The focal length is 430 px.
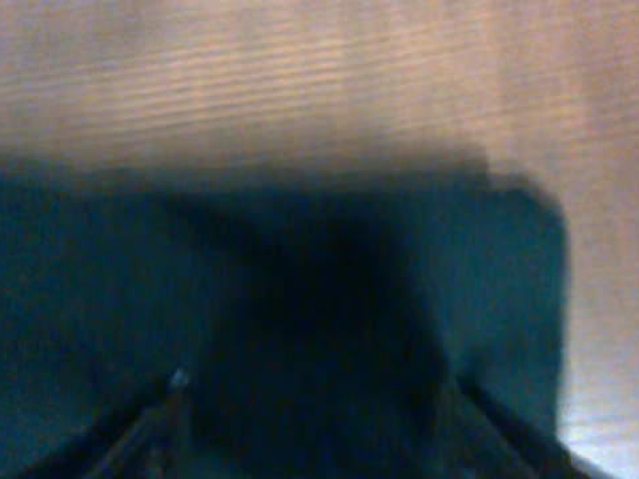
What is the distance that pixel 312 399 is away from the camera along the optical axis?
0.10 meters

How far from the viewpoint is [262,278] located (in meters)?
0.10

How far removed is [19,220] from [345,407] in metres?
0.09

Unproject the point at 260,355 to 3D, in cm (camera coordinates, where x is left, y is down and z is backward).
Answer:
(1.3, 2.6, -9.8)

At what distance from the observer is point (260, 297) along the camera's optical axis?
0.10 m

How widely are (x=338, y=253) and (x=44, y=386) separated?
74 millimetres

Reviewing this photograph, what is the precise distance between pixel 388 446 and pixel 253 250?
0.05 metres

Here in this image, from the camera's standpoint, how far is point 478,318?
100 mm

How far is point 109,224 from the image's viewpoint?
100 mm

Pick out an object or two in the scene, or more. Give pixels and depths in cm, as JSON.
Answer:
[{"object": "black cloth", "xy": [48, 293], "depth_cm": 9.9}]

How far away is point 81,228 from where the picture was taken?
0.328 feet

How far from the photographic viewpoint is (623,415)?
105 mm

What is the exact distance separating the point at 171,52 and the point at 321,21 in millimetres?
40

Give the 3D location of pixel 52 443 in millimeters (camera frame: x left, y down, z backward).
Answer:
(60, 46, -96)

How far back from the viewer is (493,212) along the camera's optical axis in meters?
0.10
